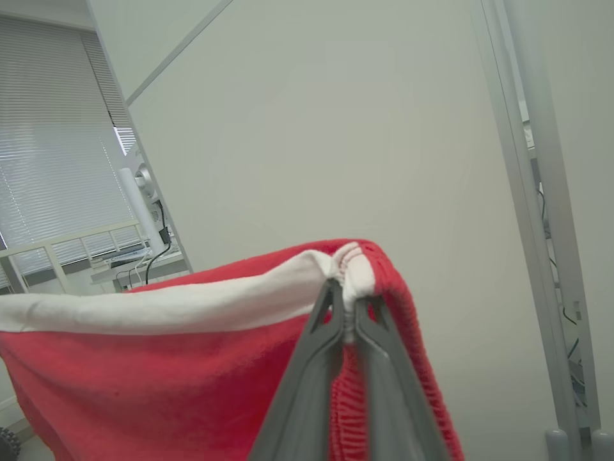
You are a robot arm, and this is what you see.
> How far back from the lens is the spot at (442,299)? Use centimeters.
The camera is 61 cm from the spot at (442,299).
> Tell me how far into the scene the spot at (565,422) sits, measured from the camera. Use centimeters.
It's about 47 cm away.
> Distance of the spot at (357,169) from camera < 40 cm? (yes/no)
no
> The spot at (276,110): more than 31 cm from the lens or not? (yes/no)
yes
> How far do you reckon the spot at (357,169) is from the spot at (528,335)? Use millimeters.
Approximately 443 mm.
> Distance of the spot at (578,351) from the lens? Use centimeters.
Somewhere near 46 cm.
